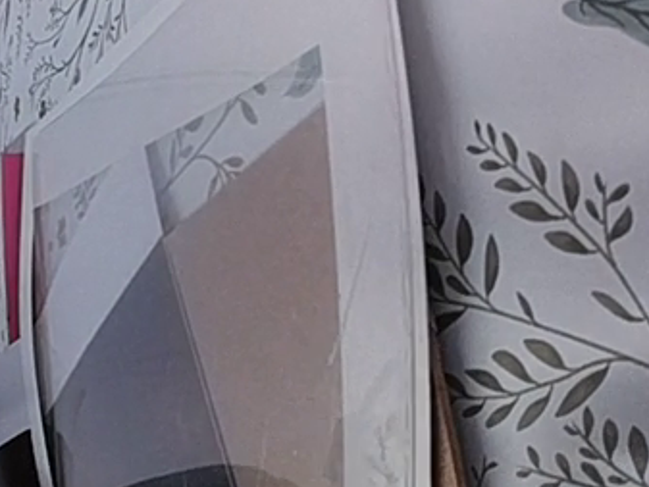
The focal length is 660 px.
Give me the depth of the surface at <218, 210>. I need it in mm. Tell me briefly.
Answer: 186 mm from the camera.
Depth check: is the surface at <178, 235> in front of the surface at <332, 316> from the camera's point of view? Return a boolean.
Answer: False
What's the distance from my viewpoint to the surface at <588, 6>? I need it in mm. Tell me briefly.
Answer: The depth is 95 mm.
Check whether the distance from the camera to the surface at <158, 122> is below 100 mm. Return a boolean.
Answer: False
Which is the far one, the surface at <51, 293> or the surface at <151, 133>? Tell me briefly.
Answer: The surface at <51, 293> is further away.
